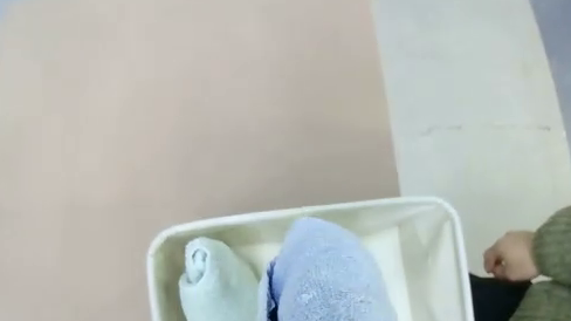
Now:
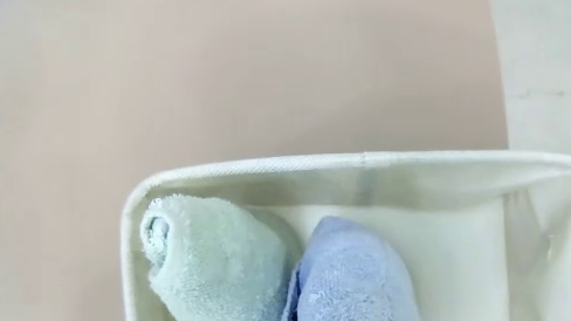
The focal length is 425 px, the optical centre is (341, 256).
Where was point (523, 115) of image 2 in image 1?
[426, 150]
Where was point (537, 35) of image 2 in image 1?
[437, 76]
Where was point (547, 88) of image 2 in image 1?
[447, 123]
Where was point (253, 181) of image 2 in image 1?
[232, 228]
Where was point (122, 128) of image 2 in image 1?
[111, 192]
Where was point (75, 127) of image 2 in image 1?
[70, 191]
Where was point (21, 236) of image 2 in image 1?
[26, 281]
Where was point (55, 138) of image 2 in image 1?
[52, 200]
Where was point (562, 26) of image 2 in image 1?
[459, 65]
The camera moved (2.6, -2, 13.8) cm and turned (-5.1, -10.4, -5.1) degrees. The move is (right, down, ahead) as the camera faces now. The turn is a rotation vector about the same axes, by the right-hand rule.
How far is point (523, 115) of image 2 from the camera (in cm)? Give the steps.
Match in image 1: (426, 150)
Lens distortion: too large to triangulate
Depth by eye ~ 120.5 cm
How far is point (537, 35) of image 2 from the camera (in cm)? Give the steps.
Match in image 1: (437, 76)
Lens distortion: too large to triangulate
Depth by eye ~ 118.2 cm
